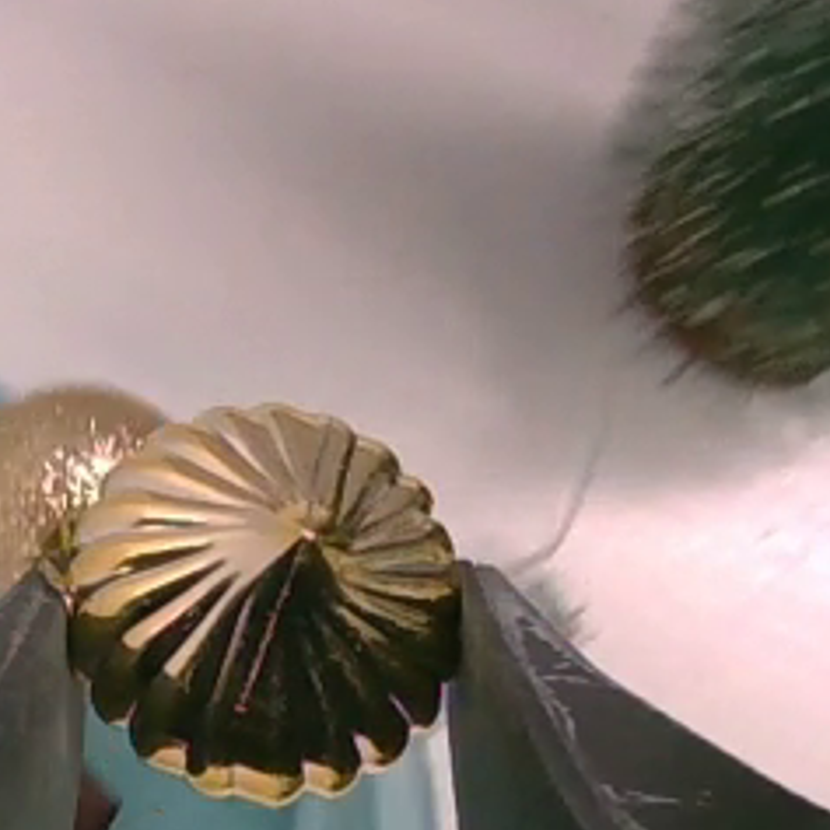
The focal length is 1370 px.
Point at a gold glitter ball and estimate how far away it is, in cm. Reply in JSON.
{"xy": [15, 478], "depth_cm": 41.6}
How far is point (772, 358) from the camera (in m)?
0.437
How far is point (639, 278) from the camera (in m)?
0.467
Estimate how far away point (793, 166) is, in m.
0.335
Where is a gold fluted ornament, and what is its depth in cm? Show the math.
Location: (264, 590)
Opposite edges: (260, 407), (260, 800)
Size in the image = 800 - 407 = 393 px
Actual size: about 3.9 cm
Distance from the camera = focal length * actual size / size in the image = 1370 * 3.9 / 393 = 13.6 cm
